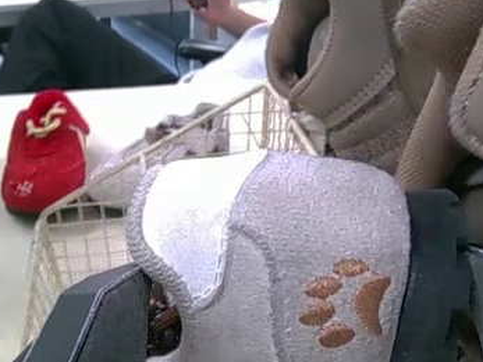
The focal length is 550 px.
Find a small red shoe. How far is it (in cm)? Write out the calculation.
Position in the image: (46, 152)
Edges: (9, 150), (84, 154)
Span in the image = √((84 - 9)² + (154 - 150)²) = 75 px
True span ≈ 6.9 cm
Depth = focal length × true span / span in the image = 550 × 6.9 / 75 = 50.6 cm
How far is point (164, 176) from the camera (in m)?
0.111
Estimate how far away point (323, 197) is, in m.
0.100
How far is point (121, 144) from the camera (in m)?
0.589
